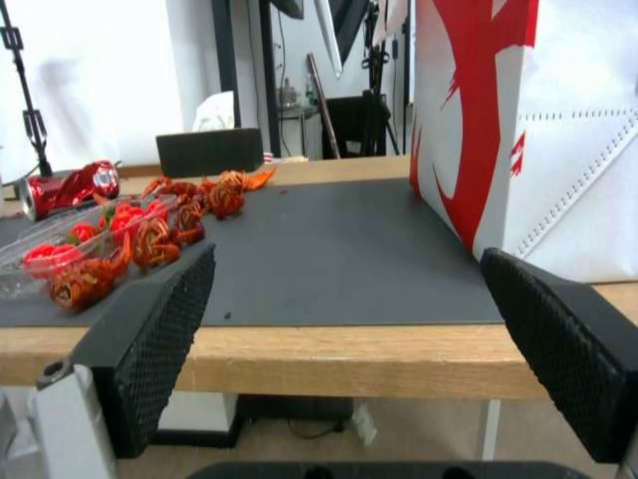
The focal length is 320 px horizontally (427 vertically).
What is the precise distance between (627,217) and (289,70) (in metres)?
2.651

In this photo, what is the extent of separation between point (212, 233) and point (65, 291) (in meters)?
0.168

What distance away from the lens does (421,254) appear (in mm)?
298

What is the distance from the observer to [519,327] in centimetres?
10.1

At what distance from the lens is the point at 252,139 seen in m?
0.758

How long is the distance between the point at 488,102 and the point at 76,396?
274 mm

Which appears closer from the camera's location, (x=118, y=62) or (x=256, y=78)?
(x=118, y=62)

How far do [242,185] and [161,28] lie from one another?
45.7 centimetres

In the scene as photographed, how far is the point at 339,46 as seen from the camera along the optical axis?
128.9cm

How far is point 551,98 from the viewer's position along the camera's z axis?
0.209 meters

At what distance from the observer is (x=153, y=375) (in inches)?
3.20

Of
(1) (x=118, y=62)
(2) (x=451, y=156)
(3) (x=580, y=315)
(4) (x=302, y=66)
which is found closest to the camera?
(3) (x=580, y=315)

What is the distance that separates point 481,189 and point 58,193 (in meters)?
0.625

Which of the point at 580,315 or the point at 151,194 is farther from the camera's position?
the point at 151,194

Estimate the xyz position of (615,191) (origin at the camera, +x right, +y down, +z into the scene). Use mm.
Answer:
(205, -25, 219)

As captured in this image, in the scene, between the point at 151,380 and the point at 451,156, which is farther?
the point at 451,156

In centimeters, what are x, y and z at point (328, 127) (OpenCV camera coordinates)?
(6.8, -66.7, 255.7)

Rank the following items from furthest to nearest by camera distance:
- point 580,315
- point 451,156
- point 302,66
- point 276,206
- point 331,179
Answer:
point 302,66 > point 331,179 > point 276,206 > point 451,156 > point 580,315

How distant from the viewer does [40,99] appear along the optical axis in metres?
0.864

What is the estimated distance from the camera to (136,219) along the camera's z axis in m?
0.350

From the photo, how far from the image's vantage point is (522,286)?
3.87 inches

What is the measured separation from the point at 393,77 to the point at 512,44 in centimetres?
238.2

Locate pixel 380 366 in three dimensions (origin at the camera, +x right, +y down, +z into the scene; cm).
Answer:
(3.5, 5.6, 18.6)
